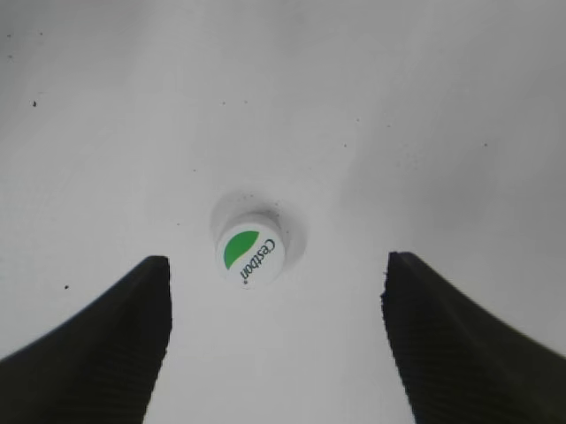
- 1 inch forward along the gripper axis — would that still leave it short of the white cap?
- Yes
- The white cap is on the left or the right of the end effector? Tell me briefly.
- Hmm, left.
